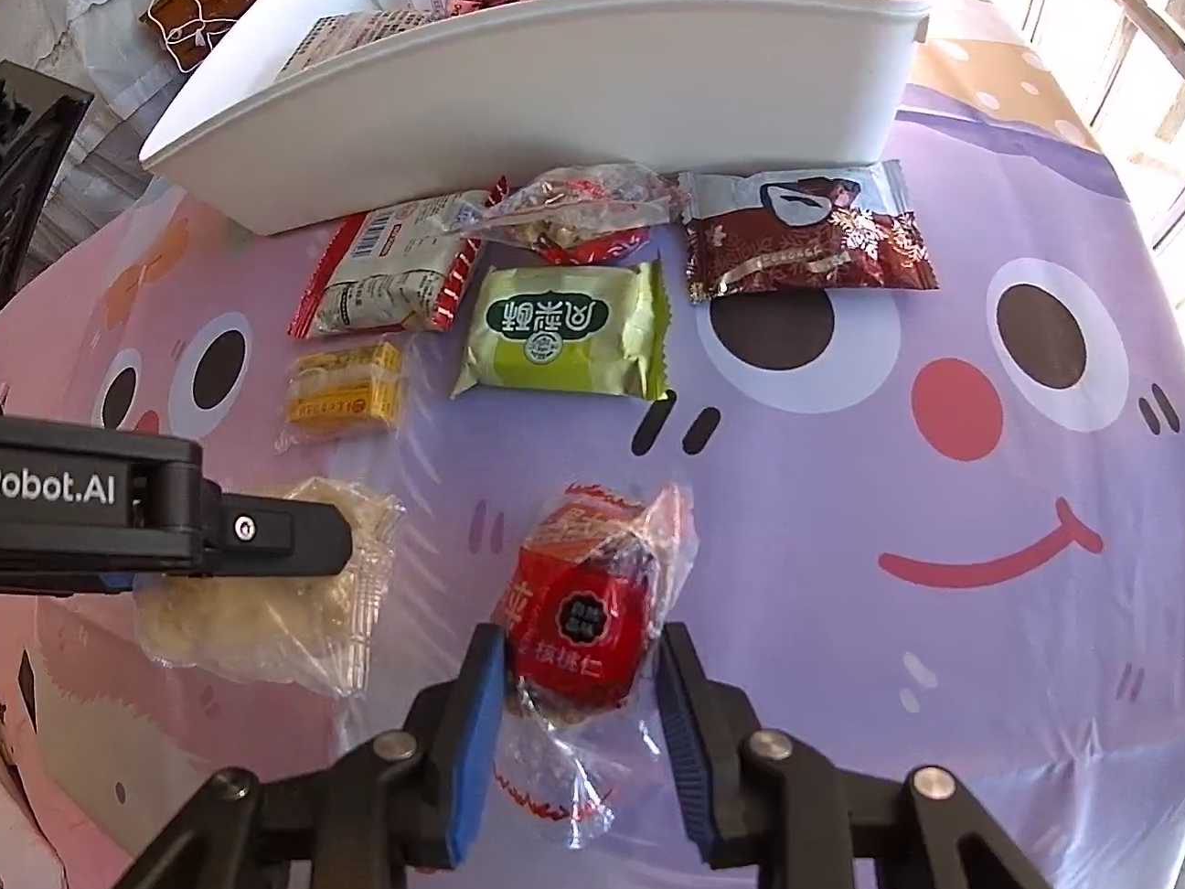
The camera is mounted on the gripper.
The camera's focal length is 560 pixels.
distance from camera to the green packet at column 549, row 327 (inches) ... 6
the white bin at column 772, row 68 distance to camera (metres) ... 0.12
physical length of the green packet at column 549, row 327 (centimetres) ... 6
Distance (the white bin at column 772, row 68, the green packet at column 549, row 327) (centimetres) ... 10
